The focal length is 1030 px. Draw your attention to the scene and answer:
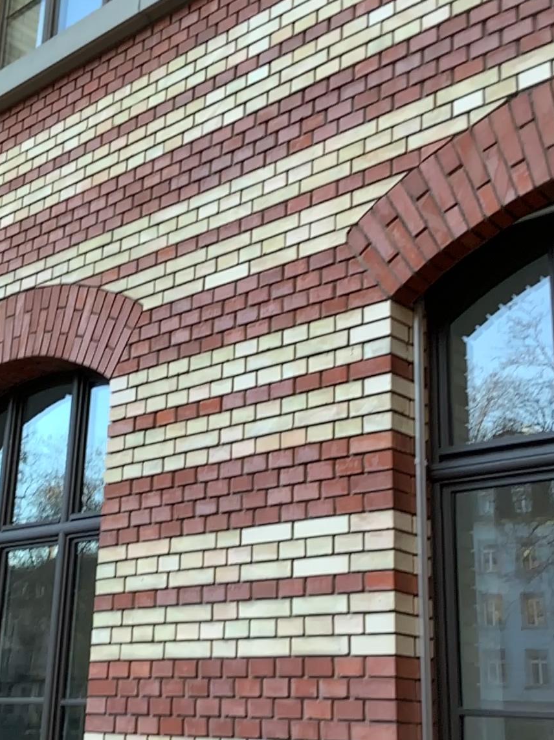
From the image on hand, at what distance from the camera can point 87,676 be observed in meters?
4.31

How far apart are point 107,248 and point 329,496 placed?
6.17ft

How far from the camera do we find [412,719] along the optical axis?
336 cm

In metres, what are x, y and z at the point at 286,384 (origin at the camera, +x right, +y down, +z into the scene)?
(0.04, 0.06, 4.00)

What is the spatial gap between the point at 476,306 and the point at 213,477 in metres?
1.22

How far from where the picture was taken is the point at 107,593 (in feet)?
14.2

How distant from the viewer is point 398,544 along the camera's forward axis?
3.55 meters

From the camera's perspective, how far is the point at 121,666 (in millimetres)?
4191

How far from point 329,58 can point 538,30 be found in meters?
0.97

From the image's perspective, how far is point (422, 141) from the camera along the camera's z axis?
12.7 ft

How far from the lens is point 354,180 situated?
4051 mm

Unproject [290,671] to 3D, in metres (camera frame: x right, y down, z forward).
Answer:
(0.05, 1.07, 3.64)

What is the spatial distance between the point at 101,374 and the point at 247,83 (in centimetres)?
147

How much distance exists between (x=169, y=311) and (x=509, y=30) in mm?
1803

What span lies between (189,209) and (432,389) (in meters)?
1.40

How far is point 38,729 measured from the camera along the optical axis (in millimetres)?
4711

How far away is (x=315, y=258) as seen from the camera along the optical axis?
13.4 feet

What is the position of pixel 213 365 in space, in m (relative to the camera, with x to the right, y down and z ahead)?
(-0.26, -0.02, 4.27)
